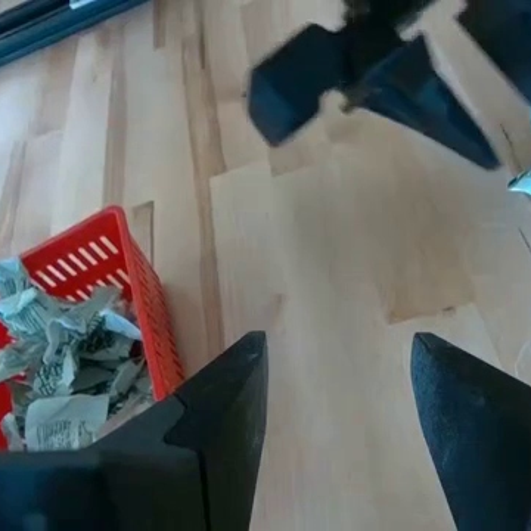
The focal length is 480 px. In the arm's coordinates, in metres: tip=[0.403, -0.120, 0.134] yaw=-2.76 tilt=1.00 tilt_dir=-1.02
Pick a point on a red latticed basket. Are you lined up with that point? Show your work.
Red latticed basket: at (56, 347)
Spot straight below the gripper: (396, 475)
Error right in the image ≈ -0.154 m
Error up in the image ≈ 0.059 m
Image right, in the arm's axes = (cos(yaw), sin(yaw)) = (cos(-2.76), sin(-2.76)) = (-0.928, -0.372)
Image up, in the arm's axes = (-sin(yaw), cos(yaw)) = (0.372, -0.928)
Move = error right × image right + error up × image up = -0.154 × (-0.928, -0.372) + 0.059 × (0.372, -0.928) = (0.165, 0.003) m
Goal = tip + move = (0.403, -0.120) + (0.165, 0.003) = (0.568, -0.117) m
Length of the move = √(0.165² + 0.003²) = 0.165 m
Lined up (within 0.02 m)? 0.165 ≥ 0.02, so no
